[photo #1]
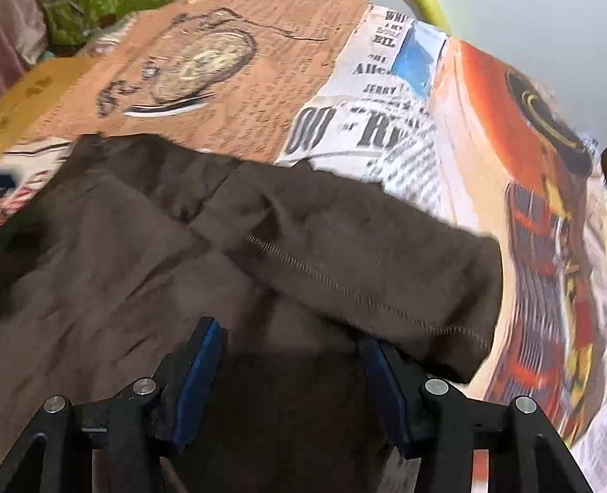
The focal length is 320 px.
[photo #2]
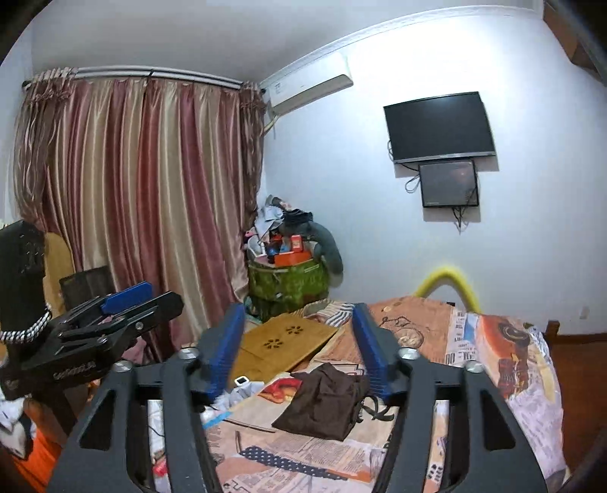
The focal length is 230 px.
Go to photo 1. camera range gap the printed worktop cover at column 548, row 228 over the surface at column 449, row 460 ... 17 cm
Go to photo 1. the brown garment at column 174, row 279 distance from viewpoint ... 13 cm
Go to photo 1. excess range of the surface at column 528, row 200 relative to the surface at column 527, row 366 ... 12 cm
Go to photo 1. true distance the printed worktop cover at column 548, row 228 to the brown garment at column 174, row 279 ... 29 cm
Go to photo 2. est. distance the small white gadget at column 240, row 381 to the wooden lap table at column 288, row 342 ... 29 cm
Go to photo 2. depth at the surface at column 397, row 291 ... 167 cm
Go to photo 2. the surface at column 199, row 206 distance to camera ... 178 cm
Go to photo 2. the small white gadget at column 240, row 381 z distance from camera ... 68 cm
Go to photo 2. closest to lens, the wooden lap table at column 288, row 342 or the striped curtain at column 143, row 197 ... the wooden lap table
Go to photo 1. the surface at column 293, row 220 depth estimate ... 13 cm
